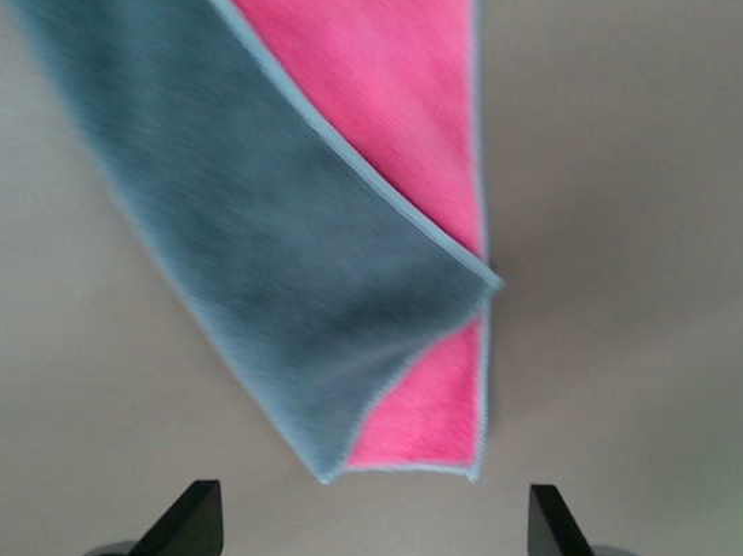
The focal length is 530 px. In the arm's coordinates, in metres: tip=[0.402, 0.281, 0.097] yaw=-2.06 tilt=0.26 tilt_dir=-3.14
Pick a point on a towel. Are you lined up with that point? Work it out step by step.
Towel: at (277, 123)
Spot straight below the gripper: (365, 361)
Gap right in the image: about -0.031 m
Gap up in the image: about 0.108 m
Image right, in the arm's axes = (cos(yaw), sin(yaw)) = (cos(-2.06), sin(-2.06)) = (-0.470, -0.883)
Image up, in the arm's axes = (-sin(yaw), cos(yaw)) = (0.883, -0.470)
Move = gap right * image right + gap up * image up = -0.031 * (-0.470, -0.883) + 0.108 * (0.883, -0.470) = (0.110, -0.023) m
Goal = tip + move = (0.402, 0.281) + (0.110, -0.023) = (0.512, 0.258) m
Distance to move = sqrt(0.110^2 + (-0.023)^2) = 0.112 m
Lined up (within 0.02 m)? 0.112 >= 0.02, so no
